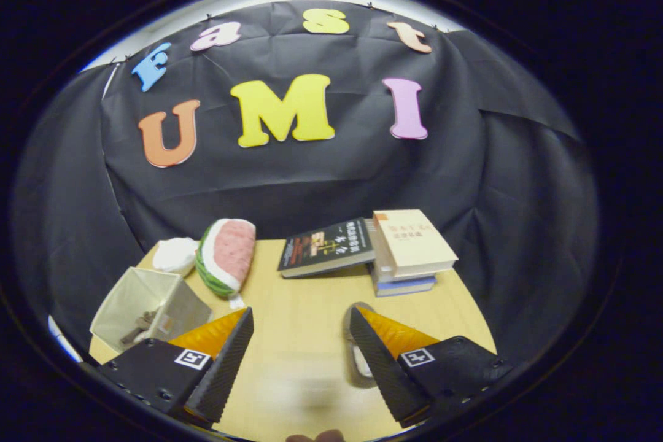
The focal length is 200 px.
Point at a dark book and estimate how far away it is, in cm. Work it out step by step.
Location: (333, 247)
Edges: (281, 260), (369, 238)
Span in the image = sqrt((369 - 281)^2 + (260 - 238)^2) = 91 px
True span: about 25.9 cm
Depth = focal length * true span / span in the image = 200 * 25.9 / 91 = 56.9 cm
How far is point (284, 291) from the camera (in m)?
0.503
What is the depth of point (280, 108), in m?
0.590
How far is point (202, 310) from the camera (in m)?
0.388
